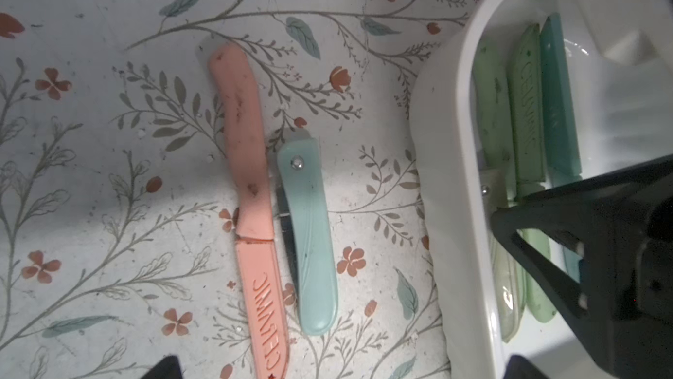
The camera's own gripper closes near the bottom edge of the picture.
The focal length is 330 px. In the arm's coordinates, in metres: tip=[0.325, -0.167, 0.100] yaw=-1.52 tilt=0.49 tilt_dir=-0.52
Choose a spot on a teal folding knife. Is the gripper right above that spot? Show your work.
Teal folding knife: at (309, 237)
Spot straight below the gripper: (301, 283)
Offset right in the picture ~ 0.005 m
Offset up in the picture ~ 0.022 m
Picture right, in the arm's axes = (cos(yaw), sin(yaw)) = (cos(-1.52), sin(-1.52)) = (0.051, -0.999)
Picture up, in the arm's axes = (-sin(yaw), cos(yaw)) = (0.999, 0.051)
Move = offset right * picture right + offset up * picture up = 0.005 * (0.051, -0.999) + 0.022 * (0.999, 0.051) = (0.022, -0.004) m
Target = tip + move = (0.325, -0.167) + (0.022, -0.004) = (0.347, -0.171) m
Distance to move = sqrt(0.022**2 + (-0.004)**2) = 0.022 m
Lined up (within 0.02 m)? 0.022 >= 0.02, so no
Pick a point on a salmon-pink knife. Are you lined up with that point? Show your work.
Salmon-pink knife: at (251, 178)
Spot straight below the gripper: (301, 283)
Offset right in the picture ~ -0.023 m
Offset up in the picture ~ 0.051 m
Picture right, in the arm's axes = (cos(yaw), sin(yaw)) = (cos(-1.52), sin(-1.52)) = (0.051, -0.999)
Picture up, in the arm's axes = (-sin(yaw), cos(yaw)) = (0.999, 0.051)
Move = offset right * picture right + offset up * picture up = -0.023 * (0.051, -0.999) + 0.051 * (0.999, 0.051) = (0.050, 0.026) m
Target = tip + move = (0.325, -0.167) + (0.050, 0.026) = (0.375, -0.141) m
Distance to move = sqrt(0.050**2 + 0.026**2) = 0.056 m
Lined up (within 0.02 m)? 0.056 >= 0.02, so no
